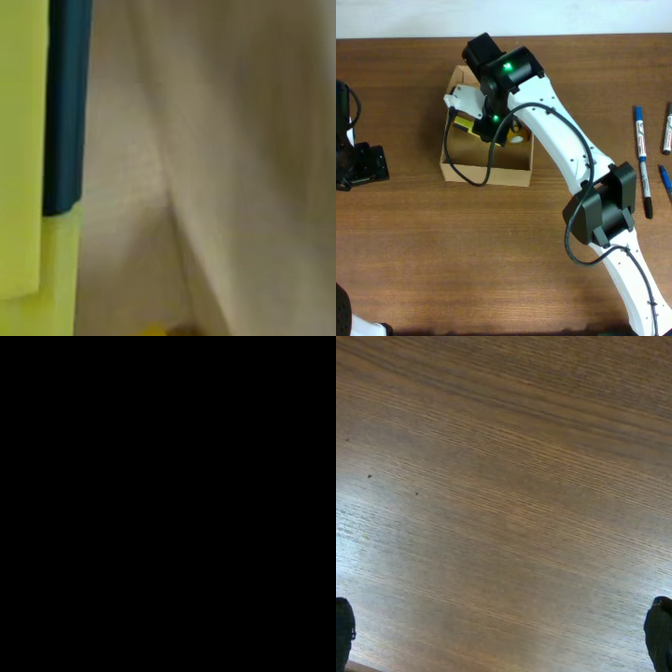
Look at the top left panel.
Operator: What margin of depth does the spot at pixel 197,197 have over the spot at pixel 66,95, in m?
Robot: 0.110 metres
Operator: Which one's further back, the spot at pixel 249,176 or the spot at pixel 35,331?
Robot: The spot at pixel 249,176
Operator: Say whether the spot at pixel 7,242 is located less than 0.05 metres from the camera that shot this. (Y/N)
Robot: N
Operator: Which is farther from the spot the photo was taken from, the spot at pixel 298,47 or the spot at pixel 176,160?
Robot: The spot at pixel 176,160
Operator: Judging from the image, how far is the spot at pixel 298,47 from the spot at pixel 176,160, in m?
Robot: 0.079 metres
